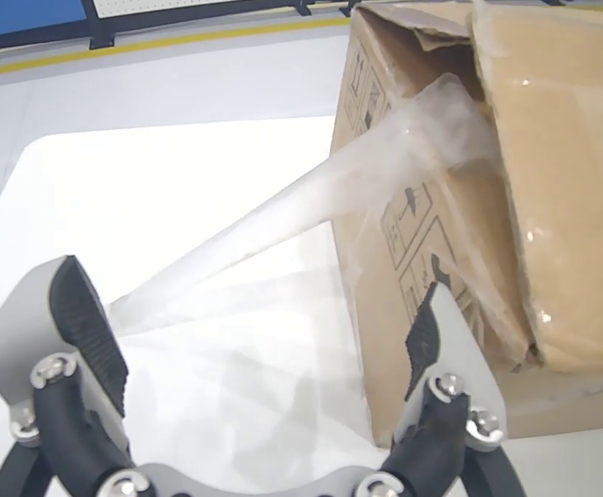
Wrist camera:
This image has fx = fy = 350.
### Please report the distance between the lens and the spot at pixel <568, 448>. (Unit: cm)
23.4 centimeters.

### Give me the range from the camera to the spot at pixel <450, 77>. (Unit: cm)
15.8 centimeters.

### From where this photo was taken, how far away is the spot at pixel <488, 55> (cm)?
13.0 centimeters.

### Given the spot at pixel <127, 26> and the spot at pixel <444, 90>, return the one farther from the camera.
The spot at pixel <127, 26>.

### What is the distance between the spot at pixel <553, 237> and the spot at pixel <568, 448>, measured point to point (cm)?
20.7 centimeters.

### depth from camera for the spot at pixel <549, 205>
(Unit: cm)
11.7 centimeters.

